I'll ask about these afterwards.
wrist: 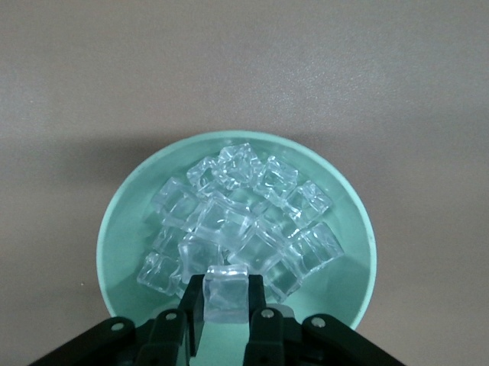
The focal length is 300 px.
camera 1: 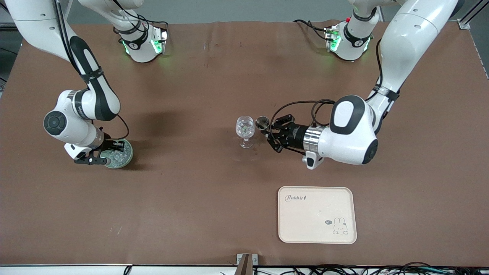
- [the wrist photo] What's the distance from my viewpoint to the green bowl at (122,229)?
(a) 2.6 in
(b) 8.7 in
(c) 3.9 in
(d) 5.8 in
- d
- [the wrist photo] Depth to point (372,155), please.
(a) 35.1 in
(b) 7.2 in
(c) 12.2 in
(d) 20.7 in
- b
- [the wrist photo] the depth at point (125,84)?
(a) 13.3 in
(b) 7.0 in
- b
